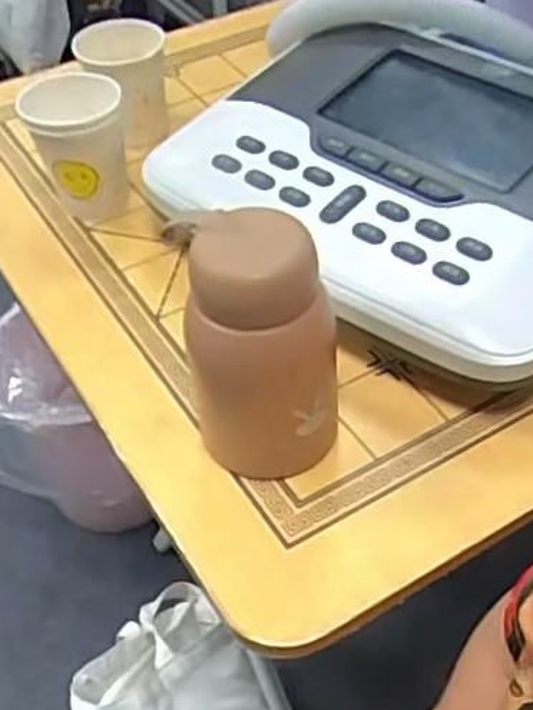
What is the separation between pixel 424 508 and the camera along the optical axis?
44.4 cm

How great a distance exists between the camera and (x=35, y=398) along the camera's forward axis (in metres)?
1.06

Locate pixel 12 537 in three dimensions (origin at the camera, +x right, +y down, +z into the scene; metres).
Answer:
(-0.374, 0.271, 1.265)

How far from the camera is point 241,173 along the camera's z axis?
55.3cm

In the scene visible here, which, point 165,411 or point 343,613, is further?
point 165,411

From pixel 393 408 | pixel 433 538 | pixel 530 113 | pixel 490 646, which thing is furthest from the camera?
pixel 530 113

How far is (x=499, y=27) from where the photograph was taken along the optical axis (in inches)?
23.97

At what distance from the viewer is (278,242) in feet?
1.28

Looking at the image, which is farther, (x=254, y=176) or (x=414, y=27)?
(x=414, y=27)

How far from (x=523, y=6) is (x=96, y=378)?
382 millimetres

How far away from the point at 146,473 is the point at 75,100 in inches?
10.71

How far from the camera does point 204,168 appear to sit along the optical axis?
22.30 inches

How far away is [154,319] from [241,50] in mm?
336

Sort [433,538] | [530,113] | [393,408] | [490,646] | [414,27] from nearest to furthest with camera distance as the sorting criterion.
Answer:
[490,646], [433,538], [393,408], [530,113], [414,27]

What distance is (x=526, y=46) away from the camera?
1.990 ft

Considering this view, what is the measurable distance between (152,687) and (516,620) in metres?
0.58

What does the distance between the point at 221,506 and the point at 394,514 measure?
93 mm

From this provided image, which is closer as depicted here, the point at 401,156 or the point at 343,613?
the point at 343,613

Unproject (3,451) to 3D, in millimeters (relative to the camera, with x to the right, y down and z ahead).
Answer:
(-325, 121, 1075)

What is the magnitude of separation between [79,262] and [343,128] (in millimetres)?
199

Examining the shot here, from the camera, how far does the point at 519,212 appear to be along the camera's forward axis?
0.51 metres

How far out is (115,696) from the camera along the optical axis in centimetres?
82.7

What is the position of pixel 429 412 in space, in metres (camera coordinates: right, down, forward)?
(0.094, 0.034, 0.489)
